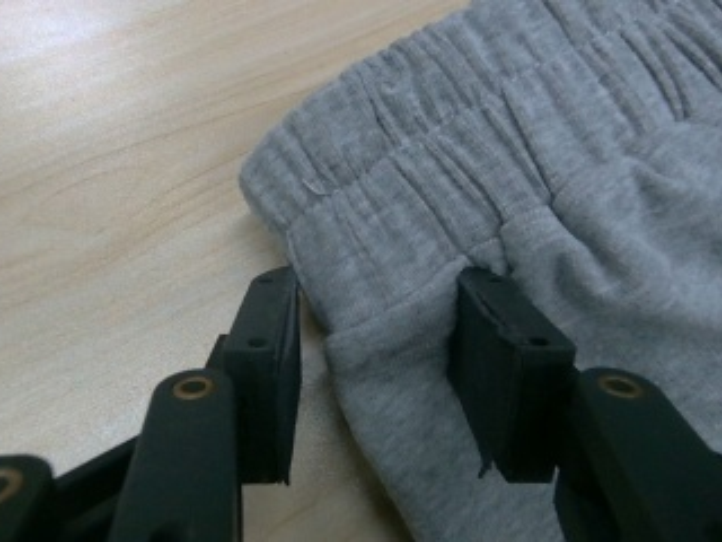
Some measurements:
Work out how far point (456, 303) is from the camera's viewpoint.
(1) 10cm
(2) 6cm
(1) 10cm
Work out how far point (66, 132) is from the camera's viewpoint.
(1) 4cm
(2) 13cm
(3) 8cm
(2) 13cm
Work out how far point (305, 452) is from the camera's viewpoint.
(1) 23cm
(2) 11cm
(2) 11cm
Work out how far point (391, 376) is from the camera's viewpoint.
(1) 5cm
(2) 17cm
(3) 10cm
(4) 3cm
(3) 10cm
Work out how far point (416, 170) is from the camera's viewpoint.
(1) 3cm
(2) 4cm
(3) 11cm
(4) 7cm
(3) 11cm
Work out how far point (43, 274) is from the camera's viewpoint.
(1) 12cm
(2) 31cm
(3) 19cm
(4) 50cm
(1) 12cm
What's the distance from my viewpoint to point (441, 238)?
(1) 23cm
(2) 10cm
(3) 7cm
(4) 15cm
(2) 10cm
